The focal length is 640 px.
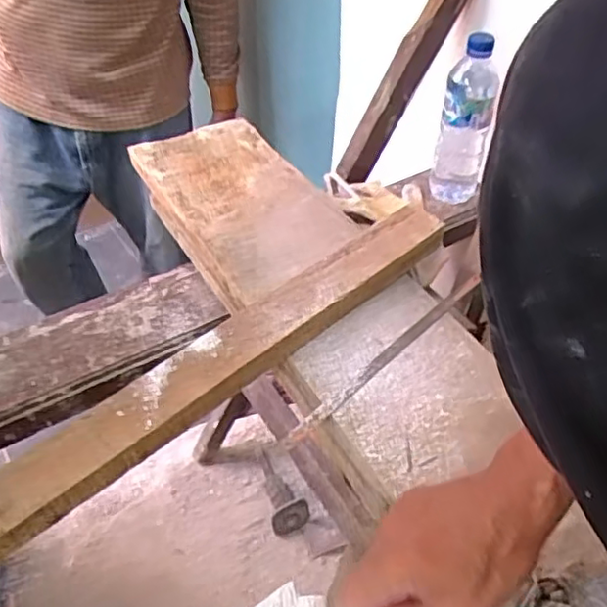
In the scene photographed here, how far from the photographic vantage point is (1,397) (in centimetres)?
65.9

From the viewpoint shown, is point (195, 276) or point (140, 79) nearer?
point (195, 276)

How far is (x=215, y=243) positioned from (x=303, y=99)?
0.947 m

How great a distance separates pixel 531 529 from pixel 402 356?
0.272 m

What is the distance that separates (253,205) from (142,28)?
60.3cm

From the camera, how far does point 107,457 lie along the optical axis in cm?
51.6

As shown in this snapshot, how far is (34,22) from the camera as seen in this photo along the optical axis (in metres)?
1.145

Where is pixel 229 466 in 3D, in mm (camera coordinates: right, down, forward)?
(-165, 364, 1432)

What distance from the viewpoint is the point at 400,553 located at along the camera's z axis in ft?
1.271

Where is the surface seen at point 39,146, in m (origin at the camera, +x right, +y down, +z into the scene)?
(-0.534, -0.318, 1.297)

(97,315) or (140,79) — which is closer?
(97,315)

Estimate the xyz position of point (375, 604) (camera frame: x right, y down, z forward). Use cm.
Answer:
(4.4, 18.3, 38.9)

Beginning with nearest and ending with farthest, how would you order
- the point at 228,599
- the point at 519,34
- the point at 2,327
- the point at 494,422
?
the point at 494,422 < the point at 519,34 < the point at 228,599 < the point at 2,327

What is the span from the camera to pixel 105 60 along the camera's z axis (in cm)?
120.0

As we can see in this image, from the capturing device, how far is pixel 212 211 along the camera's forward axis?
31.10 inches

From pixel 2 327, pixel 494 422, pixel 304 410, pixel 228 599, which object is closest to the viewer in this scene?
pixel 494 422

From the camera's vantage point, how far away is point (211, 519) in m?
1.357

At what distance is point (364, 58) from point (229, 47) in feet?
0.947

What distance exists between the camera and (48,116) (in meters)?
1.270

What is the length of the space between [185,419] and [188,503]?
2.915ft

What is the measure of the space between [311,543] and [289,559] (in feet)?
0.185

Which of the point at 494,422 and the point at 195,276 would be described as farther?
the point at 195,276

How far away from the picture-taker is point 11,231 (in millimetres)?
1370
